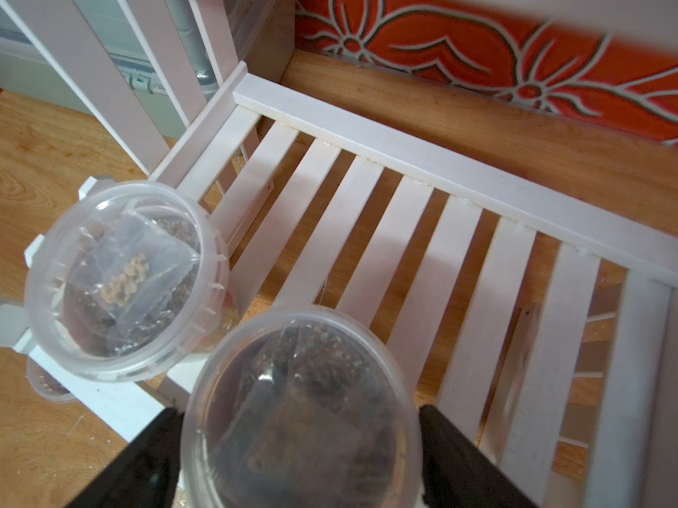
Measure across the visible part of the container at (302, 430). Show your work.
Real span ≈ 6.6 cm
Opposite edges: (185, 415), (416, 415)
Span in pixels = 416 - 185 = 231 px
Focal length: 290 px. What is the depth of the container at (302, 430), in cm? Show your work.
Depth = focal length * real span / span in pixels = 290 * 6.6 / 231 = 8.3 cm
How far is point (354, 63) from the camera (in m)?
0.410
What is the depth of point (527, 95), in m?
0.368
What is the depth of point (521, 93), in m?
0.370
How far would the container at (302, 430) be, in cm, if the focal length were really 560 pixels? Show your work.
Depth = focal length * real span / span in pixels = 560 * 6.6 / 231 = 16.0 cm
